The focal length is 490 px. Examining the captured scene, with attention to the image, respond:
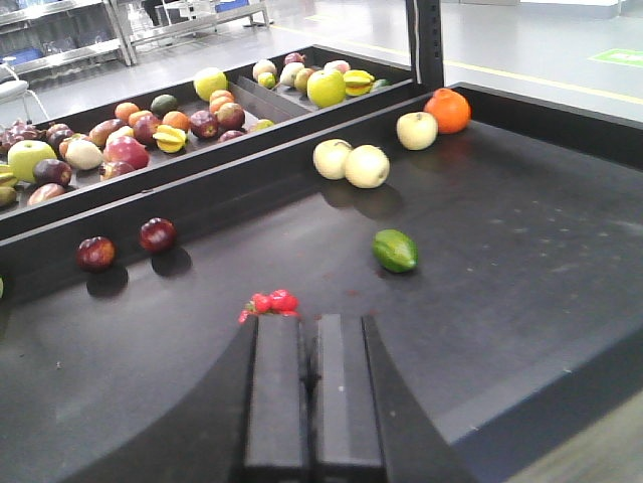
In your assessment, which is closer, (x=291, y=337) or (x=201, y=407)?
(x=201, y=407)

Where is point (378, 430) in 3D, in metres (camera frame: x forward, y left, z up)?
(0.082, -0.011, -0.035)

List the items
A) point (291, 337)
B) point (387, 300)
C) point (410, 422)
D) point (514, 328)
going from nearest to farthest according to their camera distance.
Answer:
point (410, 422)
point (291, 337)
point (514, 328)
point (387, 300)

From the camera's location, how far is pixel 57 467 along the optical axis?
0.540 meters

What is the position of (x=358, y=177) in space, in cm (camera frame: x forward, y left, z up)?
(93.1, -9.0, 7.8)

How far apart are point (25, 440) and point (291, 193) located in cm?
60.4

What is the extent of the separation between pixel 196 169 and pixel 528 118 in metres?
0.705

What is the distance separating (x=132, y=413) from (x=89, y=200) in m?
0.568

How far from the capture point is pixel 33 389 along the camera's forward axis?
0.652 meters

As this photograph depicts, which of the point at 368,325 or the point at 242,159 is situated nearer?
the point at 368,325

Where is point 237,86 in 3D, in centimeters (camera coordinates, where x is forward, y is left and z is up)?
(163.3, 23.9, 43.7)

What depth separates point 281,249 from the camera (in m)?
0.834

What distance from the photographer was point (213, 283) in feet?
2.579

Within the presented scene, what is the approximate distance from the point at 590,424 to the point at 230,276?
0.516 meters

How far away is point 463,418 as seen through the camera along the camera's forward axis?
422 mm

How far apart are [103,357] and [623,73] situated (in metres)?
3.516

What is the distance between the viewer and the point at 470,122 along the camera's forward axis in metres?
1.138

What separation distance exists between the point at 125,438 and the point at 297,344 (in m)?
0.519

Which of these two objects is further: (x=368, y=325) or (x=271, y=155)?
(x=271, y=155)

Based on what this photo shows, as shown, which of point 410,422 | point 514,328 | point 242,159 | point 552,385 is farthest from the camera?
point 242,159

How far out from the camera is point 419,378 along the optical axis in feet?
1.792

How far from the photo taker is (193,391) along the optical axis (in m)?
0.092

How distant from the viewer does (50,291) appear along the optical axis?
2.811 ft
